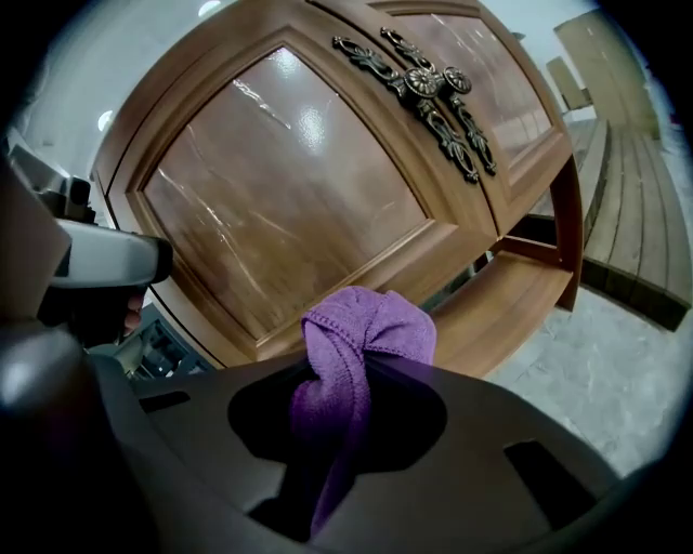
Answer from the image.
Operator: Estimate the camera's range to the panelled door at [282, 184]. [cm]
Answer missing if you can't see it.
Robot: 9.4 cm
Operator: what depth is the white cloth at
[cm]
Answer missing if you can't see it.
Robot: missing
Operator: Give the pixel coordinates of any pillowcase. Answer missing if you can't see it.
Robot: missing
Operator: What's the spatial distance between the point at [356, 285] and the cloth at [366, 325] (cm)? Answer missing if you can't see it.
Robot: 3.0 cm
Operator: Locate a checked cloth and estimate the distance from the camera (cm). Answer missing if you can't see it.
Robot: missing
